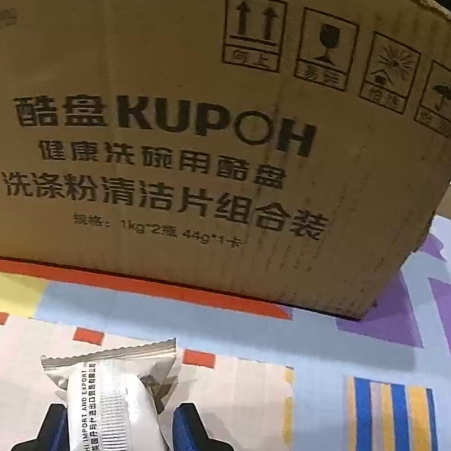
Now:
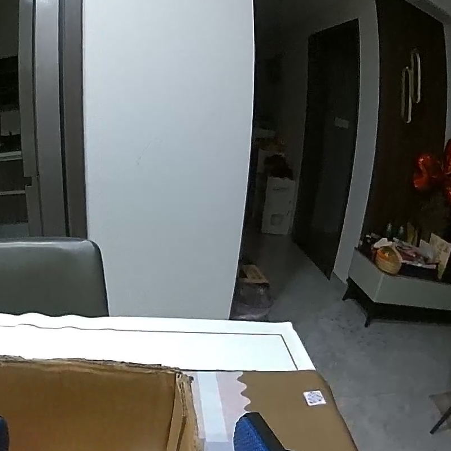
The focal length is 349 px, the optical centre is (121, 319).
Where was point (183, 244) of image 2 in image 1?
hidden
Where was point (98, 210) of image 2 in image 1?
hidden
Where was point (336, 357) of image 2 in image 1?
hidden
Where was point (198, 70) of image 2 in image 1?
out of view
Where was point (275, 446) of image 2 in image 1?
on the gripper
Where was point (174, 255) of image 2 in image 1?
hidden
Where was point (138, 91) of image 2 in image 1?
out of view
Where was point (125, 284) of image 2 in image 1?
hidden
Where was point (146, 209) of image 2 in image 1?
hidden
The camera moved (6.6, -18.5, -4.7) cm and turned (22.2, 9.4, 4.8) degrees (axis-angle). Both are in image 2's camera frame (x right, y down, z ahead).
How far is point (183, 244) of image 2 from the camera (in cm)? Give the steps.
Same point in image 1: hidden, so can't triangulate
Depth ≈ 130.4 cm
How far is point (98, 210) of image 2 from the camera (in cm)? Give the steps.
Same point in image 1: hidden, so can't triangulate
Depth ≈ 125.0 cm
